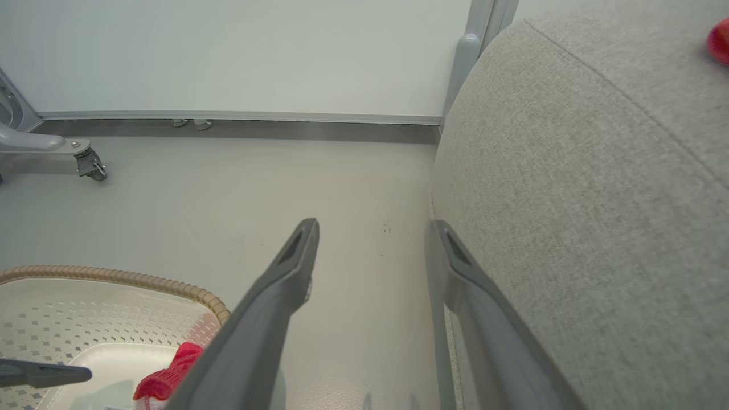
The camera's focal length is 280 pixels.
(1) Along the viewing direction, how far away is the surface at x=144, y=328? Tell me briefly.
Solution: Depth: 12.3 inches.
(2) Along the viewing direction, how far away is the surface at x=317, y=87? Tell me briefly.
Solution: Depth: 22.1 inches.
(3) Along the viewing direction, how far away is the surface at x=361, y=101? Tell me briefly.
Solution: Depth: 22.8 inches.
